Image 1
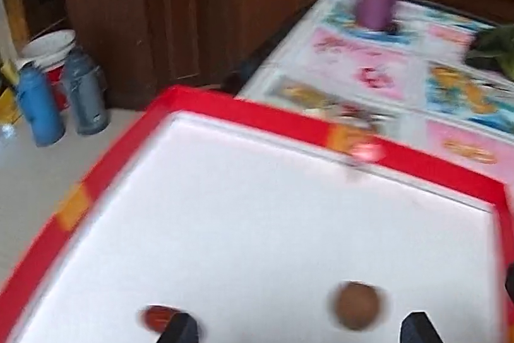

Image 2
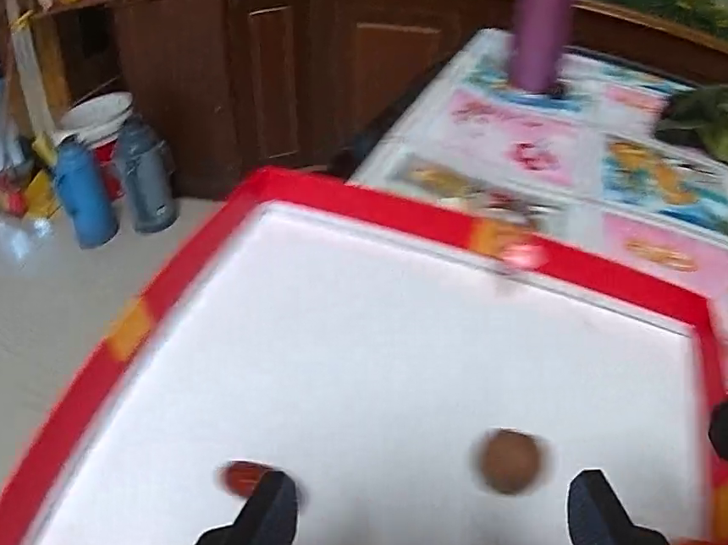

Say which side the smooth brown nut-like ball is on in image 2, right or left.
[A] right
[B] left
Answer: [A] right
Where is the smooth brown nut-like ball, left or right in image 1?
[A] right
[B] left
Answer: [A] right
